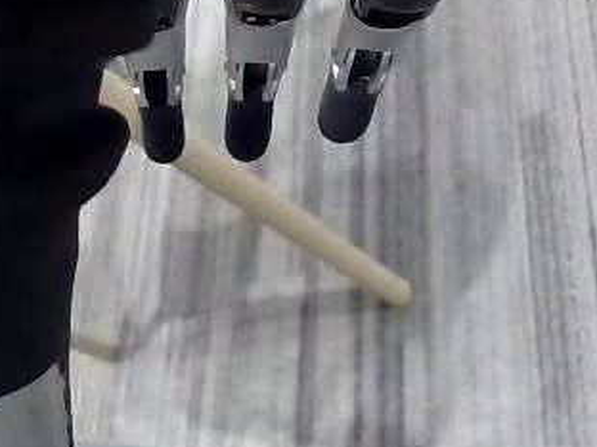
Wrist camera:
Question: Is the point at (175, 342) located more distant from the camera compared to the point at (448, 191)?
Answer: yep

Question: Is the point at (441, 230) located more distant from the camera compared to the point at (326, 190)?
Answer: nope

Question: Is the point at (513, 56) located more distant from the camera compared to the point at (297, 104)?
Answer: nope

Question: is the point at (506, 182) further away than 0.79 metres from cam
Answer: nope

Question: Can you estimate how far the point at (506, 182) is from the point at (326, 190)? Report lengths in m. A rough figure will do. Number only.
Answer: 0.17

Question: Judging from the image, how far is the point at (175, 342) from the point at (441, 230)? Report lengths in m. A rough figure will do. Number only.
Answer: 0.32

